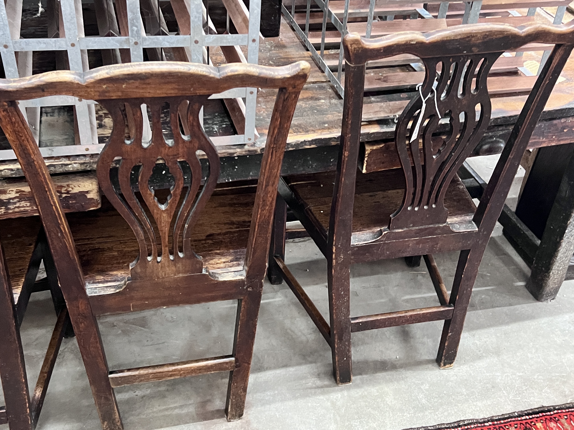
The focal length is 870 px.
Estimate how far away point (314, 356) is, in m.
2.56
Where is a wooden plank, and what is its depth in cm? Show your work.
Pixel: (171, 370)
Edge pixels: (109, 379), (234, 361)
Apparent size = √((234 − 109)² + (379 − 361)²) = 126 px
Actual size ≈ 32.0 cm
Depth = focal length × actual size / apparent size = 870 × 32.0 / 126 = 221.0 cm
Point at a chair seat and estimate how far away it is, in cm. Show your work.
Pixel: (122, 244)
Edge pixels: (79, 253), (250, 225)
Apparent size = √((250 − 79)² + (253 − 225)²) = 173 px
Actual size ≈ 42.5 cm
Depth = focal length × actual size / apparent size = 870 × 42.5 / 173 = 213.7 cm
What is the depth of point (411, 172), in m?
2.05
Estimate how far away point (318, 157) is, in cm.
213.3
